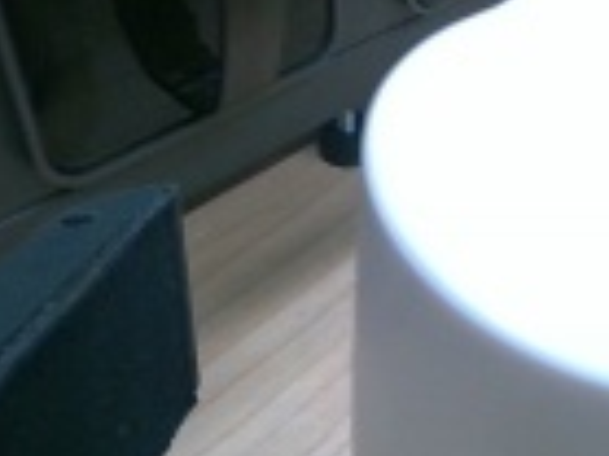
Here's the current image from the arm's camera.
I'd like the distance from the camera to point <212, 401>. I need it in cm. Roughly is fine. 22
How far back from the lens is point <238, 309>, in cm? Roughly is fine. 24
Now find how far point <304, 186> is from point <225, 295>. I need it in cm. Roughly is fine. 4
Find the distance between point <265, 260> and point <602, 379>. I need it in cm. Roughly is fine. 18
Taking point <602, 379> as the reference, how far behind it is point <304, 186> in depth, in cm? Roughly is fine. 20
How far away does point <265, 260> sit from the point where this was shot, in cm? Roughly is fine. 25
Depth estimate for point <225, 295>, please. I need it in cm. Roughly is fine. 24
